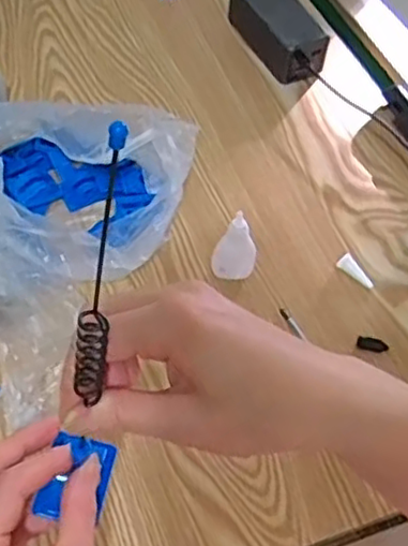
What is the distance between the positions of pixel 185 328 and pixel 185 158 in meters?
0.306

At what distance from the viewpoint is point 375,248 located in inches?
25.04

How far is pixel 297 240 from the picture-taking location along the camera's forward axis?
0.634 m

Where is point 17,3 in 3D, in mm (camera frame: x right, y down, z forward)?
(-218, -315, 801)

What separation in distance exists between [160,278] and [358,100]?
0.305 meters

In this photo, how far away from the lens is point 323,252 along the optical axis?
0.628 metres

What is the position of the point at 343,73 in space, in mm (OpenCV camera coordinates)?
(152, -218, 775)

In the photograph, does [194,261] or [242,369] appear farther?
[194,261]

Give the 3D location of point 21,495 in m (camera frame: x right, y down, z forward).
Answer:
(-0.085, 0.104, 0.334)

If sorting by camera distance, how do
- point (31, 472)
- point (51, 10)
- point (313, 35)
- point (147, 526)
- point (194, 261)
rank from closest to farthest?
point (31, 472) → point (147, 526) → point (194, 261) → point (313, 35) → point (51, 10)

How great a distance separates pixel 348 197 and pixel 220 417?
420 mm

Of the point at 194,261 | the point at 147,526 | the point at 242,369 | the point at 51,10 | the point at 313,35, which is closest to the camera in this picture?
the point at 242,369

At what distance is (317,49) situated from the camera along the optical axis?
713mm

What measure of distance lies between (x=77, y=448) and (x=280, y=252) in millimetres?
324

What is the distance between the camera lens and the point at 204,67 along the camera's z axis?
754 millimetres

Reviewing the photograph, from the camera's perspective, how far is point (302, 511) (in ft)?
1.662

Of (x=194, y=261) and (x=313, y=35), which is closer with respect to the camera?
(x=194, y=261)

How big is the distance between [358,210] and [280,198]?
7.2 cm

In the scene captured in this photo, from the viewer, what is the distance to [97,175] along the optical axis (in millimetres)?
641

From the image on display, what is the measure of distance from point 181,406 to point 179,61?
0.540 metres

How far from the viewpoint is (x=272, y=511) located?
50.6 centimetres

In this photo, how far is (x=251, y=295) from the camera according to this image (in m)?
0.602

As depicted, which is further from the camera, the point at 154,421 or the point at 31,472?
the point at 31,472
